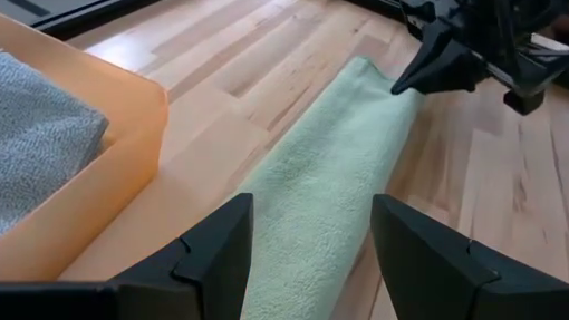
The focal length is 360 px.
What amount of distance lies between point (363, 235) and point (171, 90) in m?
0.218

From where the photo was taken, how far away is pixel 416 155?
0.342 m

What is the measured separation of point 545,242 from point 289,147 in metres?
0.225

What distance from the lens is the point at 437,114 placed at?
1.310 feet

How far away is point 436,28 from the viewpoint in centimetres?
35.1

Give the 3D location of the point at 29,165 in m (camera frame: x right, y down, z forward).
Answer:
(-0.144, 0.003, 0.203)

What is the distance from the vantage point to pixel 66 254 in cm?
20.4

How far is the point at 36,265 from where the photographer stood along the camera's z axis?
0.601ft

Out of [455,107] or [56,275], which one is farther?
[455,107]

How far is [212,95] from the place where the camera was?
0.345m

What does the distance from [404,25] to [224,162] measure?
415 mm

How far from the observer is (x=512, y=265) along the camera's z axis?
65 millimetres

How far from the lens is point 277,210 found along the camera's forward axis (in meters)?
0.256

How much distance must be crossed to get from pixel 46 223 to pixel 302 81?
0.917ft

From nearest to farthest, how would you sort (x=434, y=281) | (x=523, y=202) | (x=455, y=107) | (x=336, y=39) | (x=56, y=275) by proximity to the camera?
1. (x=434, y=281)
2. (x=56, y=275)
3. (x=523, y=202)
4. (x=455, y=107)
5. (x=336, y=39)

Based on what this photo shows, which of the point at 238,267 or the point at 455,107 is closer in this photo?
the point at 238,267

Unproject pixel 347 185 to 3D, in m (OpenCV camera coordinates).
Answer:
(0.048, 0.019, 0.278)

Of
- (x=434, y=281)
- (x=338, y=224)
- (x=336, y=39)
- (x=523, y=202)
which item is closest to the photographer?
(x=434, y=281)

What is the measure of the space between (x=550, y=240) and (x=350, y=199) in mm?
179

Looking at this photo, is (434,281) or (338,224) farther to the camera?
(338,224)

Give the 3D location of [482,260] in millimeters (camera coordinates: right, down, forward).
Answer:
(36, 18, 66)

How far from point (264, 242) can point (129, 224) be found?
89 mm

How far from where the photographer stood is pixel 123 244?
226 millimetres
